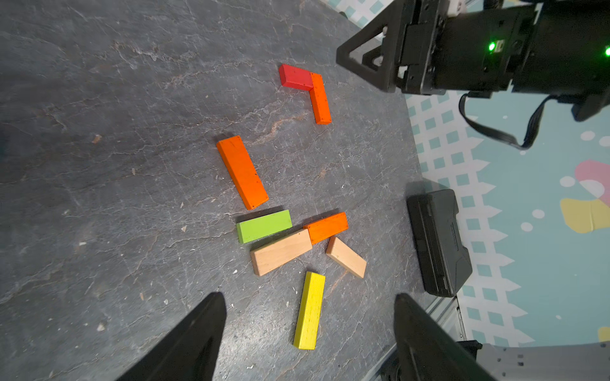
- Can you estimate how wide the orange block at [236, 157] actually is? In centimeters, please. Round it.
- 3 cm
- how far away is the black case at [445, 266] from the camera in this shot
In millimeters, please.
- 496 mm
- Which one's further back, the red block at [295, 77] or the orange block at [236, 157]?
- The red block
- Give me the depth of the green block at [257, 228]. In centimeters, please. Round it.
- 27 cm
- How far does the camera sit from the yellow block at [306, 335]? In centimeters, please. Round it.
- 29 cm
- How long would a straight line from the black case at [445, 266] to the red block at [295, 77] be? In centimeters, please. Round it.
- 51 cm
